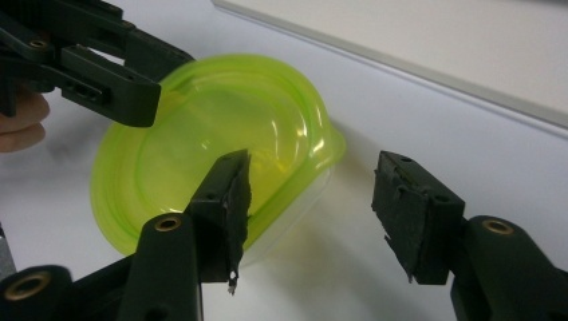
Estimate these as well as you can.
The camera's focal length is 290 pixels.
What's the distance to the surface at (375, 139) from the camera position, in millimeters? Roughly 177 mm
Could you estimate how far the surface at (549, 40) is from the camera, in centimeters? Roughly 16.6 cm
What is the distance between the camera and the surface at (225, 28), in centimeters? Roughly 27.8 cm
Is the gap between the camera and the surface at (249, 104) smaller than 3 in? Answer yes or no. No
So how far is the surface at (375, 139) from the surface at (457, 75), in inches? Roughly 2.4 in
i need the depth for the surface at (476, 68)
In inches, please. Roughly 6.7 in
